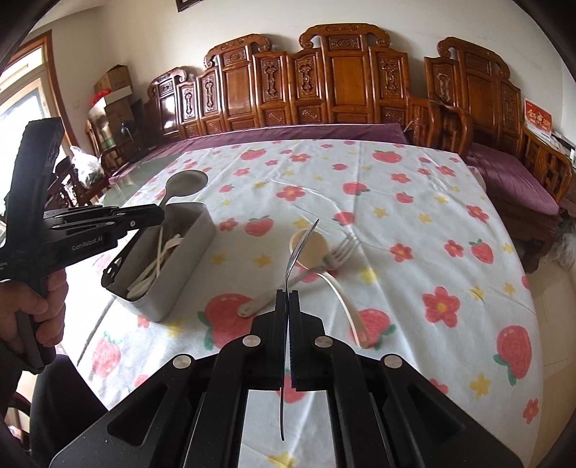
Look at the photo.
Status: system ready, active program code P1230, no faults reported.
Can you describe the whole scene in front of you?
A table covered with a patterned cloth stands in a bright room, with a grey container of utensils and a few loose utensils on it. Carved wooden seating with purple cushions is behind it. On the left, a hand holds another black gripper.
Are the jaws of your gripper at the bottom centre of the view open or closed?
Closed, on something thin
Work out how far the strawberry-print cloth @ (414, 216) is from the camera's viewpoint.
Depth: 331 millimetres.
Verify: the surface at (140, 202) has smaller depth from the camera than the grey metal box @ (184, 274). Write 1 for yes and 0 for no.
0
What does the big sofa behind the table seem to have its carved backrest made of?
The carved backrest seems to be made of brown wood.
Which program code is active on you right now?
P1230
